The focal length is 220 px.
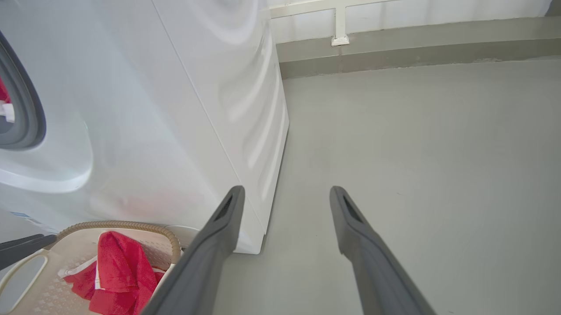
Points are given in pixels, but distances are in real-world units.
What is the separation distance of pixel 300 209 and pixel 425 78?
0.645 metres

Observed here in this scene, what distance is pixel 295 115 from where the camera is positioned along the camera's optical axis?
72.3 centimetres

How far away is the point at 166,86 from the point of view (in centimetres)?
17.5

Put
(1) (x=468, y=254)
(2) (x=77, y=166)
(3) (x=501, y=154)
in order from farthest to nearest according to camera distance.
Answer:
1. (3) (x=501, y=154)
2. (1) (x=468, y=254)
3. (2) (x=77, y=166)

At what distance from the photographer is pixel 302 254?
1.341 feet

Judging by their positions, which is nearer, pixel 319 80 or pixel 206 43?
pixel 206 43

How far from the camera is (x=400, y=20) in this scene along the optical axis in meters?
0.910

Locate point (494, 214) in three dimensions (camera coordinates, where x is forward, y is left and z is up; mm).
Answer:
(389, -397, -106)

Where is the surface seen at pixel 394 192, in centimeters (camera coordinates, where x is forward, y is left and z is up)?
(46.1, -24.5, -7.6)

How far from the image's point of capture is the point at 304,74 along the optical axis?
2.925ft

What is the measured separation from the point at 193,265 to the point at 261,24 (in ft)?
1.463

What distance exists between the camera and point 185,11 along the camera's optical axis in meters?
0.194

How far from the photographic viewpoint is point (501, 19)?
81.4 centimetres

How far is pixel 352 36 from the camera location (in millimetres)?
930

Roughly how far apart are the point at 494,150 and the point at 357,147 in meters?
0.302

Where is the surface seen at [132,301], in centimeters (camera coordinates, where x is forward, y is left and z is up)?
(33.8, 23.8, -23.3)

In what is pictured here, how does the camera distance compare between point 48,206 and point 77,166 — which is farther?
point 48,206

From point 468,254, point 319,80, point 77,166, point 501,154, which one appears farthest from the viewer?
point 319,80

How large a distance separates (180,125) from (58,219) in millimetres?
458

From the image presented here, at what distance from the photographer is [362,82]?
788 millimetres

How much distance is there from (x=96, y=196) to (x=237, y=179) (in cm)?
21.0

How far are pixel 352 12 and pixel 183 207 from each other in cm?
103.0

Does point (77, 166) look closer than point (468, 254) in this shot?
Yes
